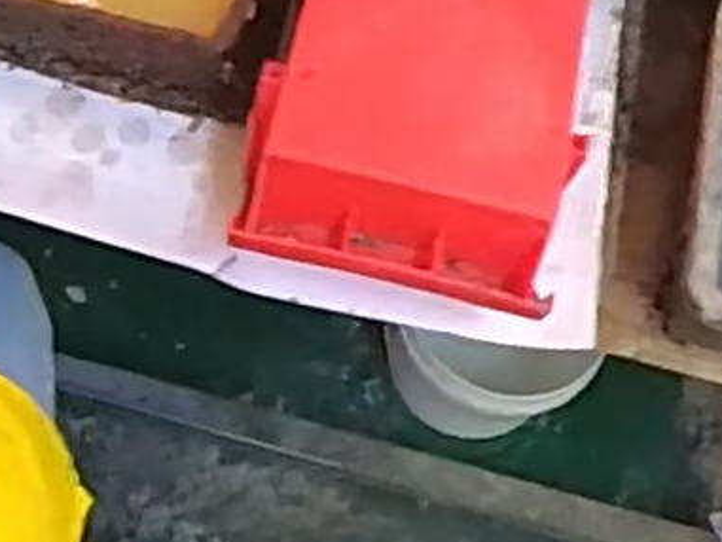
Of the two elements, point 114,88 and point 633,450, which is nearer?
point 114,88

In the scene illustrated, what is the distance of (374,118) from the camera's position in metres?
0.56

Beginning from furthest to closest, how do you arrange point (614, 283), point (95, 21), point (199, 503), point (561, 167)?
point (199, 503) → point (614, 283) → point (95, 21) → point (561, 167)

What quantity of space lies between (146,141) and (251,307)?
2.703 feet

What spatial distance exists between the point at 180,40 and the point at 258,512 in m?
0.87

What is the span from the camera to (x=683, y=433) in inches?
59.88

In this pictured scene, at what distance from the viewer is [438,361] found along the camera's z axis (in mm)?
1338

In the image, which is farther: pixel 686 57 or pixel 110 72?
pixel 686 57

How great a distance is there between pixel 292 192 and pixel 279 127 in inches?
1.32

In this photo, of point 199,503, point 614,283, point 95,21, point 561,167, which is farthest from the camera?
point 199,503

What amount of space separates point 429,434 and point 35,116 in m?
0.92

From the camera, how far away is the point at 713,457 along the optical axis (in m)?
1.53

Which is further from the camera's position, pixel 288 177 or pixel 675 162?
pixel 675 162

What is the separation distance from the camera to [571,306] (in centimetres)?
66.0

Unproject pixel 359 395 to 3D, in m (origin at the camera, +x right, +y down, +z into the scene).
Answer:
(-0.003, 0.151, 1.499)

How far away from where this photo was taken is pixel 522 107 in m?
0.57

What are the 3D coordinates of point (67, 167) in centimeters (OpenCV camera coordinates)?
(-16.1, -5.7, 65.4)

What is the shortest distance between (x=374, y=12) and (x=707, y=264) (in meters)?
0.20

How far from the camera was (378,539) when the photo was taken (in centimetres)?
139.9

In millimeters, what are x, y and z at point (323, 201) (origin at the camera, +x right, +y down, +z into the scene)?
(-18, -33, 577)

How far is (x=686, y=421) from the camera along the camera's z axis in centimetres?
153.1

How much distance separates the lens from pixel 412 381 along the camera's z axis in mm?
1494

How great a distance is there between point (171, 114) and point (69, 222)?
9.5 centimetres
